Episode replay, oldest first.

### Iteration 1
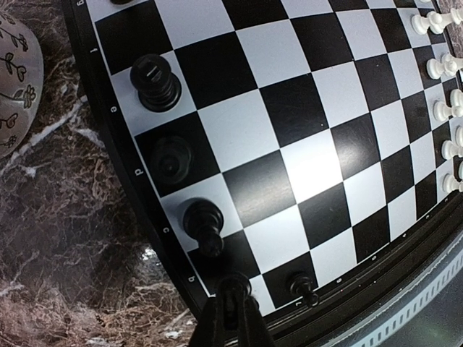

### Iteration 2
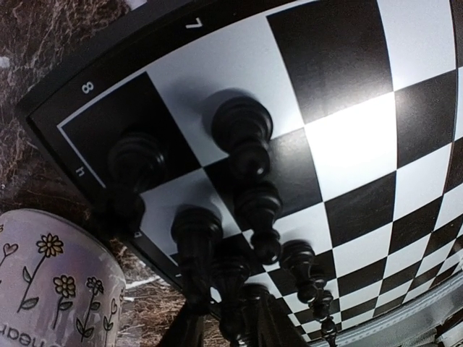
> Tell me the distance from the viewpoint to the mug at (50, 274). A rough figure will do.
about 8 centimeters
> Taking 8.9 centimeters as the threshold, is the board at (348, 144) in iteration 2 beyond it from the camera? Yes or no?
no
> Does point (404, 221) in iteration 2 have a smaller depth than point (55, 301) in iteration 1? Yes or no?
yes
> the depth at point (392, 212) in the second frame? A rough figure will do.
about 9 centimeters
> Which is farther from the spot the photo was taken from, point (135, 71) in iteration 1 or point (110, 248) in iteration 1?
point (110, 248) in iteration 1
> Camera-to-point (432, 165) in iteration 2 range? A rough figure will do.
about 8 centimeters
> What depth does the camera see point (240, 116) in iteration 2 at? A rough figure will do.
about 6 centimeters
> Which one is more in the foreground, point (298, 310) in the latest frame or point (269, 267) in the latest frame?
point (269, 267) in the latest frame
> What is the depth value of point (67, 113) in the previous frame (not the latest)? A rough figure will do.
about 11 centimeters
